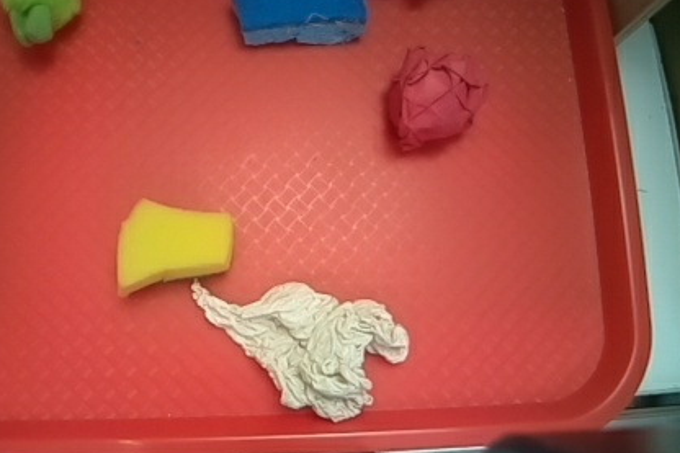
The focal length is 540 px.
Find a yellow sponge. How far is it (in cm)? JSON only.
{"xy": [172, 247], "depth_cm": 28.4}
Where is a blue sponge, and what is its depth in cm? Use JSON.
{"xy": [299, 13], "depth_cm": 29.6}
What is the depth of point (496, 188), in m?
0.301
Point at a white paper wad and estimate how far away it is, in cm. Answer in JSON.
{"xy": [309, 340], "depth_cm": 28.6}
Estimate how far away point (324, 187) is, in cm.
30.0
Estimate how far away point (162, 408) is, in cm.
28.9
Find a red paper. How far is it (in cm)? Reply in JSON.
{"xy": [432, 97], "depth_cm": 28.7}
